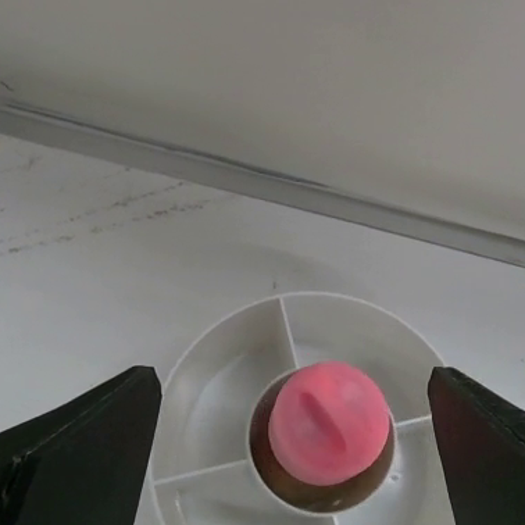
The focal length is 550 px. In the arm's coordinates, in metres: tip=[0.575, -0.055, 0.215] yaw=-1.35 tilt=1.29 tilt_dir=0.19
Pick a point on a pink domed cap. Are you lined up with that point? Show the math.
Pink domed cap: pixel (329, 420)
Going straight down, the gripper lands at: (282, 421)
Gap right in the picture ≈ 0.017 m
Gap up in the picture ≈ -0.002 m
Picture right, in the arm's axes = (cos(yaw), sin(yaw)) = (cos(-1.35), sin(-1.35)) = (0.219, -0.976)
Picture up, in the arm's axes = (-sin(yaw), cos(yaw)) = (0.976, 0.219)
Move = gap right × picture right + gap up × picture up = 0.017 × (0.219, -0.976) + (-0.002) × (0.976, 0.219) = (0.002, -0.017) m
Target = tip + move = (0.575, -0.055) + (0.002, -0.017) = (0.577, -0.072) m
Distance to move = √(0.002² + (-0.017)²) = 0.017 m
Lined up (within 0.02 m)? 0.017 < 0.02, so yes
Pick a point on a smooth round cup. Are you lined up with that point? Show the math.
Smooth round cup: pixel (213, 395)
Going straight down, the gripper lands at: (282, 421)
Gap right in the picture ≈ -0.036 m
Gap up in the picture ≈ 0.045 m
Picture right, in the arm's axes = (cos(yaw), sin(yaw)) = (cos(-1.35), sin(-1.35)) = (0.219, -0.976)
Picture up, in the arm's axes = (-sin(yaw), cos(yaw)) = (0.976, 0.219)
Move = gap right × picture right + gap up × picture up = -0.036 × (0.219, -0.976) + 0.045 × (0.976, 0.219) = (0.036, 0.045) m
Target = tip + move = (0.575, -0.055) + (0.036, 0.045) = (0.611, -0.010) m
Distance to move = √(0.036² + 0.045²) = 0.058 m
Lined up (within 0.02 m)? 0.058 ≥ 0.02, so no
